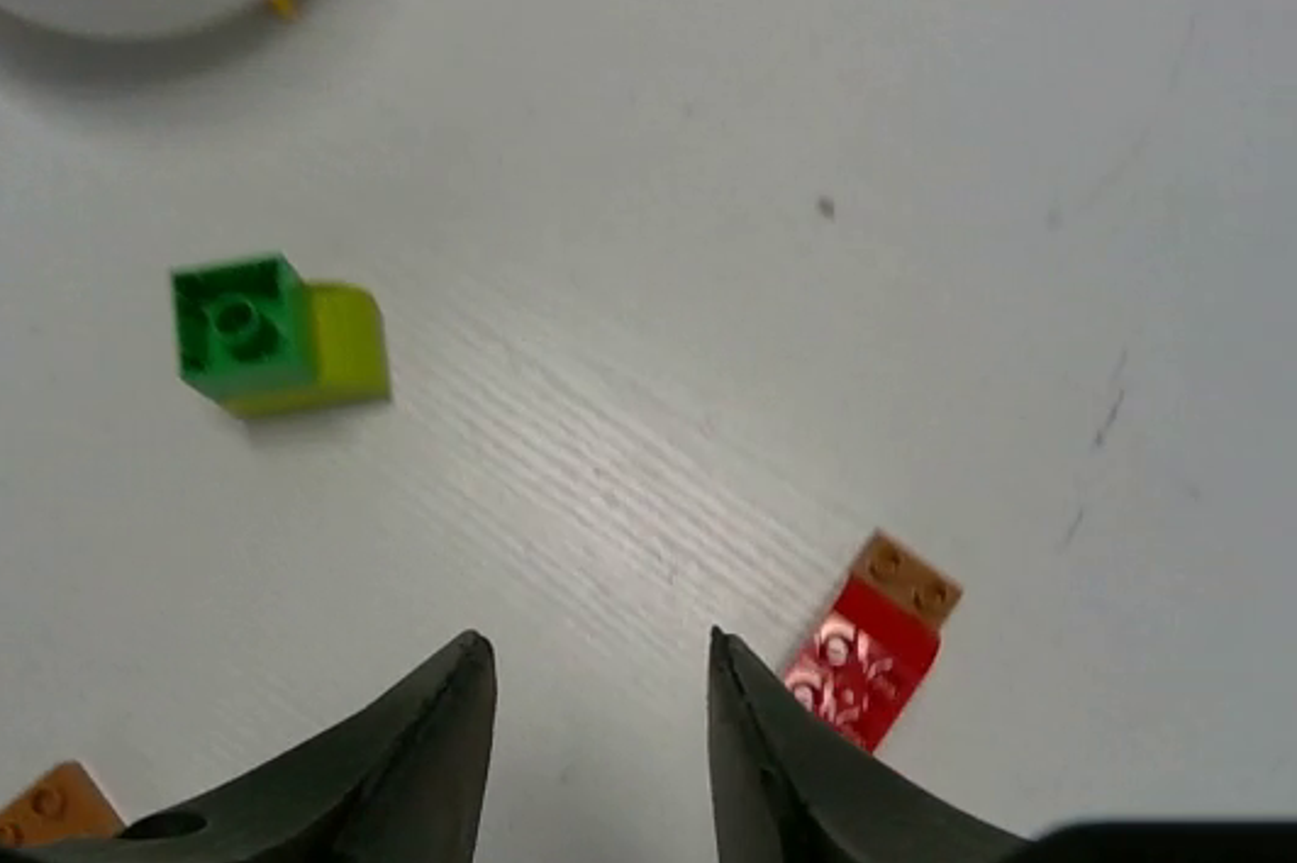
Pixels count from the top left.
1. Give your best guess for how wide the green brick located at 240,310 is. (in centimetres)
3.6 cm
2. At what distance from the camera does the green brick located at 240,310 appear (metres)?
0.266 m
